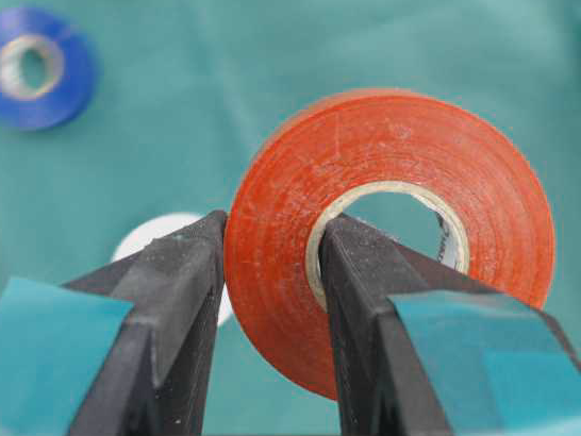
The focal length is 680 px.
Please compute the straight-line distance between the spot at pixel (388, 204) and the spot at pixel (533, 323). [mm] Return JSON.

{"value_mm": 349}

From this vantage point, how far off is the spot at pixel (9, 147) (mm)? Return JSON.

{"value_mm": 435}

Measured from the camera, is the red tape roll near (280, 275) farther than the spot at pixel (34, 407)? Return JSON.

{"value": true}

